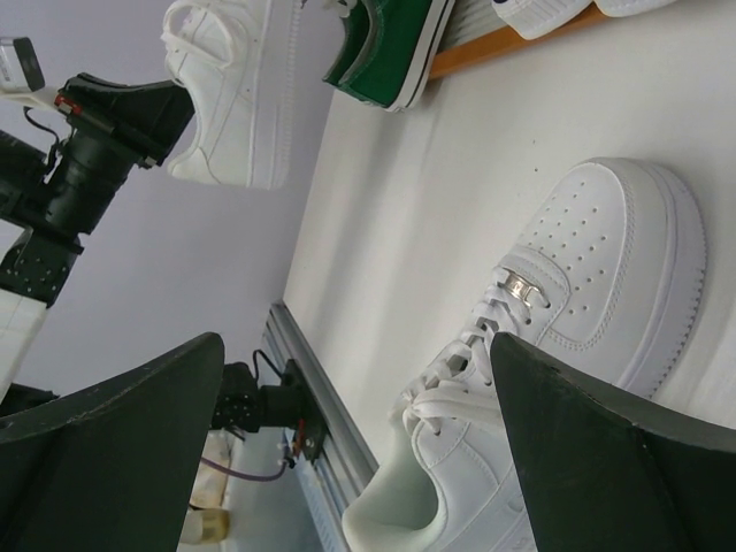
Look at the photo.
(1) The white shoe at (533, 17): still ahead of the fingertips after they advance 10 cm in the direction they face?
Solution: Yep
(2) Which direction and how far sideways to align the fingertips with the white sneaker at (599, 282)? Measure in cm. No need to be exact. Positive means right.
Solution: +12
(3) Given the gripper's current pointing direction, how far ahead of the fingertips is the white sneaker at (599, 282)? Measure in cm. No need to be exact.
Solution: 6
(4) What's the sideways correction so the jaws line up with the white shoe at (533, 17)? Measure in cm. No need to be exact. Use signs: + is right.
Solution: +11
